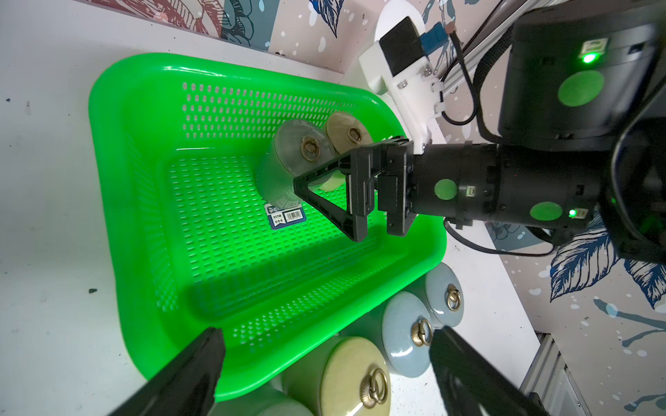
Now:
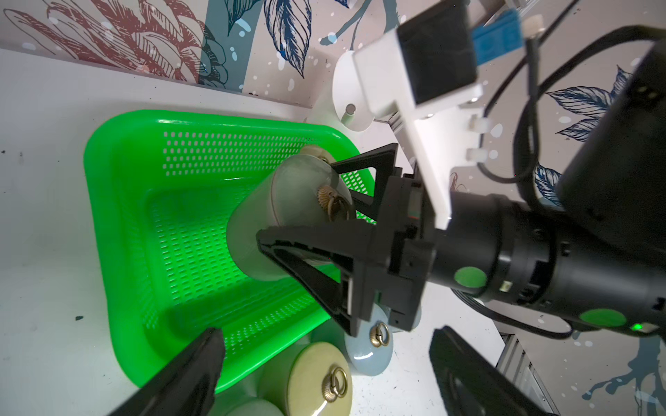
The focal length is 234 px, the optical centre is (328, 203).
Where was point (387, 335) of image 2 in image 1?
[429, 333]
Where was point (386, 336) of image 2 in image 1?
[428, 335]
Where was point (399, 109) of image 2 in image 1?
moved
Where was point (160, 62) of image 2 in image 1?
[180, 9]
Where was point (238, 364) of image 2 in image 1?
[268, 361]
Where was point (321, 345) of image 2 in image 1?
[357, 340]
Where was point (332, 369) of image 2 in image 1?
[371, 369]
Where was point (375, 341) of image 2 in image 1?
[416, 339]
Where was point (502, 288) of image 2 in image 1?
moved
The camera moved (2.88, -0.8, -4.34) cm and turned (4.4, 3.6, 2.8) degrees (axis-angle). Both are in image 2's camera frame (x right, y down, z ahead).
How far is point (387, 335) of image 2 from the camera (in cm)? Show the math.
Match in image 1: (429, 333)
Lens distortion: small, but non-square pixels can throw off triangulation
Depth by eye ≈ 30.0 cm
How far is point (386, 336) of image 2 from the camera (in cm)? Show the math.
Match in image 1: (428, 335)
Lens distortion: small, but non-square pixels can throw off triangulation
Depth by eye ≈ 29.9 cm
